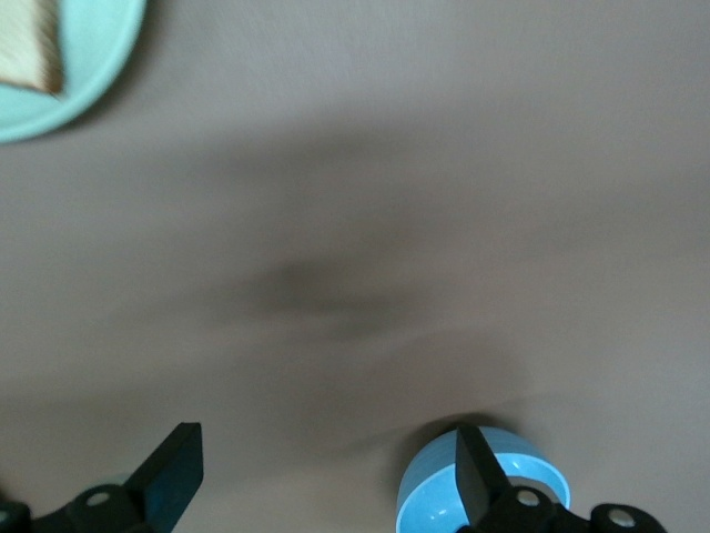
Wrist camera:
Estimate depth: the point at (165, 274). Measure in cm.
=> 27.7
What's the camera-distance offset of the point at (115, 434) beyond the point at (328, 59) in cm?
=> 9.0
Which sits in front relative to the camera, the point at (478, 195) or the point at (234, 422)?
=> point at (478, 195)
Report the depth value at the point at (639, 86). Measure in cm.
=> 25.8
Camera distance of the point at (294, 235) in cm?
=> 27.5
